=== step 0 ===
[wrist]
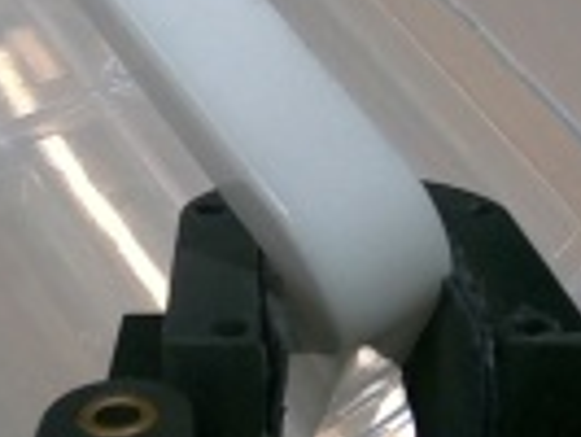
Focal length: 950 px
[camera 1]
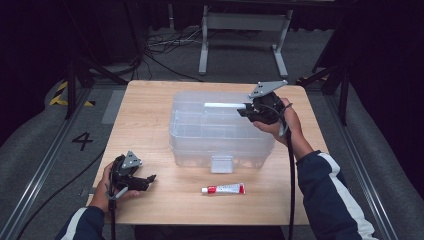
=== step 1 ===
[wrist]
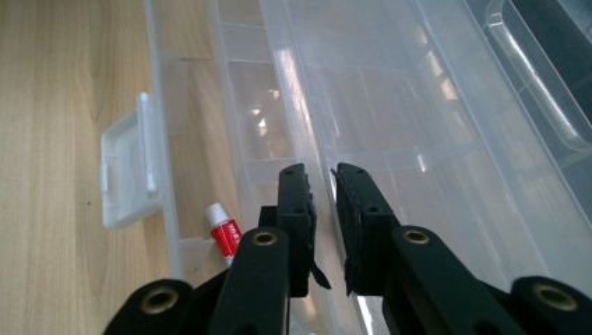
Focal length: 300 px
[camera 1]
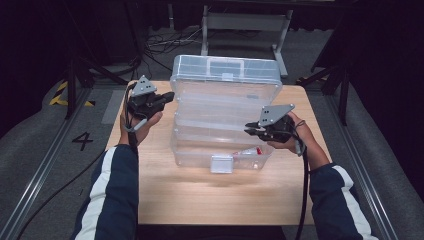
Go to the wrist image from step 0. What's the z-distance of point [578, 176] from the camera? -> about 37.5 cm
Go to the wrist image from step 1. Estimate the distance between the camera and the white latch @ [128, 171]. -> about 19.1 cm
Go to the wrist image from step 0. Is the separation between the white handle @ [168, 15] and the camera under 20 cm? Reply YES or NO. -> YES
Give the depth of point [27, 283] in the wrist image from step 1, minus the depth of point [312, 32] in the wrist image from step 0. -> -18.7 cm
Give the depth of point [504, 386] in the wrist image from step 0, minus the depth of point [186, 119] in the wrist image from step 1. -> -21.2 cm
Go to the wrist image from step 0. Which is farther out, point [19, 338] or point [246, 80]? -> point [19, 338]
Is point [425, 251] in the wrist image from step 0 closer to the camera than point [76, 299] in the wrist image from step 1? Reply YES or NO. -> YES
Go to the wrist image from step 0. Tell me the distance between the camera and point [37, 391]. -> about 29.1 cm
